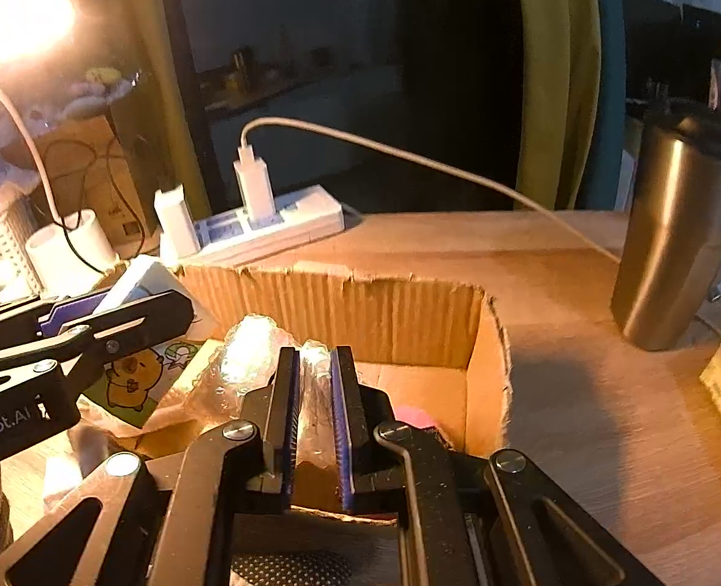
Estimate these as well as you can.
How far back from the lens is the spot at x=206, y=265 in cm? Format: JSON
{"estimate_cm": 23.0}

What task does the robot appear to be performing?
The robot appears to be handling items in an open cardboard container with its grippers.

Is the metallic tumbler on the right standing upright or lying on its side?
The metallic tumbler is standing upright.

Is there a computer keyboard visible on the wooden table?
No, there is no computer keyboard visible on the table.

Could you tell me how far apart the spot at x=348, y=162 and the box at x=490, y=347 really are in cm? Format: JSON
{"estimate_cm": 59.9}

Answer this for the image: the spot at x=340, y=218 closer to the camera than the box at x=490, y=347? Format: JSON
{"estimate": false}

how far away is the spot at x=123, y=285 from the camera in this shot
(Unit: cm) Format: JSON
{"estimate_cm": 13.1}

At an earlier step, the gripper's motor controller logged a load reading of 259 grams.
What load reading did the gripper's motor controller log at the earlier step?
259 grams

